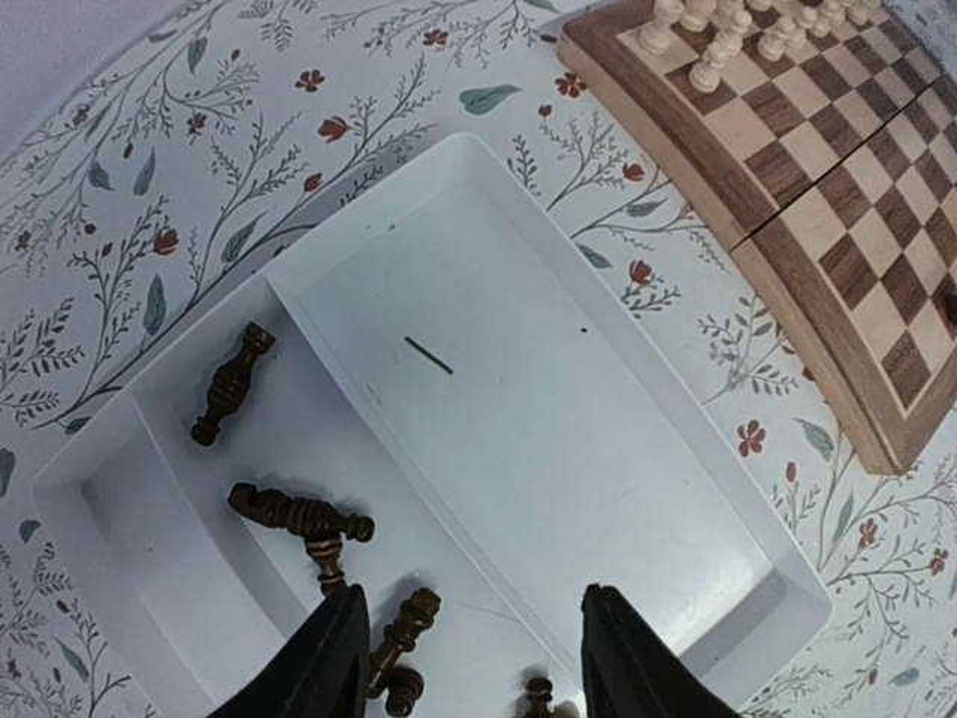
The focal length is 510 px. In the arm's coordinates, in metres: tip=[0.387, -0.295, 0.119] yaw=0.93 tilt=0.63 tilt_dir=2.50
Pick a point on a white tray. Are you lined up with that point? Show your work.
White tray: at (524, 477)
Where the gripper would land if it went straight down: (475, 527)
Gap right in the image ≈ 0.020 m
Gap up in the image ≈ 0.020 m
Image right, in the arm's axes = (cos(yaw), sin(yaw)) = (cos(0.93), sin(0.93)) = (0.598, 0.802)
Image up, in the arm's axes = (-sin(yaw), cos(yaw)) = (-0.802, 0.598)
Move = gap right · image right + gap up · image up = 0.020 · (0.598, 0.802) + 0.020 · (-0.802, 0.598) = (-0.004, 0.028) m
New position = tip + move = (0.387, -0.295) + (-0.004, 0.028) = (0.383, -0.267) m
Distance to move = √((-0.004)² + 0.028²) = 0.028 m
Lined up (within 0.02 m)? 0.028 ≥ 0.02, so no
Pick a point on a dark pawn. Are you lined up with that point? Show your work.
Dark pawn: at (228, 392)
Where the gripper would land if it went straight down: (475, 527)
Gap right in the image ≈ -0.105 m
Gap up in the image ≈ 0.054 m
Image right, in the arm's axes = (cos(yaw), sin(yaw)) = (cos(0.93), sin(0.93)) = (0.598, 0.802)
Image up, in the arm's axes = (-sin(yaw), cos(yaw)) = (-0.802, 0.598)
Move = gap right · image right + gap up · image up = -0.105 · (0.598, 0.802) + 0.054 · (-0.802, 0.598) = (-0.106, -0.052) m
New position = tip + move = (0.387, -0.295) + (-0.106, -0.052) = (0.281, -0.347) m
Distance to move = √((-0.106)² + (-0.052)²) = 0.118 m
Lined up (within 0.02 m)? 0.118 ≥ 0.02, so no
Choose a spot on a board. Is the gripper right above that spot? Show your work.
Board: at (823, 141)
Where the gripper would land if it went straight down: (475, 527)
Gap right in the image ≈ 0.185 m
Gap up in the image ≈ 0.182 m
Image right, in the arm's axes = (cos(yaw), sin(yaw)) = (cos(0.93), sin(0.93)) = (0.598, 0.802)
Image up, in the arm's axes = (-sin(yaw), cos(yaw)) = (-0.802, 0.598)
Move = gap right · image right + gap up · image up = 0.185 · (0.598, 0.802) + 0.182 · (-0.802, 0.598) = (-0.035, 0.257) m
New position = tip + move = (0.387, -0.295) + (-0.035, 0.257) = (0.352, -0.038) m
Distance to move = √((-0.035)² + 0.257²) = 0.259 m
Lined up (within 0.02 m)? 0.259 ≥ 0.02, so no
